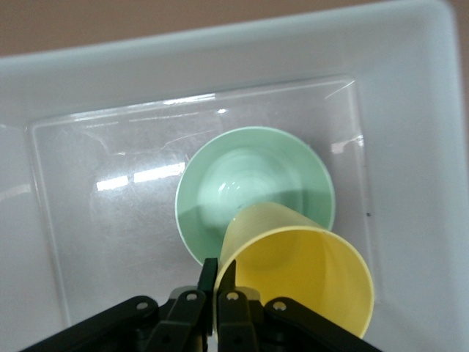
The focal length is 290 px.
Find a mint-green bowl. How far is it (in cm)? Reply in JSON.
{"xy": [250, 165], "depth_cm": 25.7}
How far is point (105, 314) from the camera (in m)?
0.105
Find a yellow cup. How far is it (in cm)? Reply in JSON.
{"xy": [287, 257], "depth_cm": 21.5}
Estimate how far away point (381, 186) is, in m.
0.243
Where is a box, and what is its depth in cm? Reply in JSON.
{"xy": [360, 81], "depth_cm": 24.8}
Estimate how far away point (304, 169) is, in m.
0.240
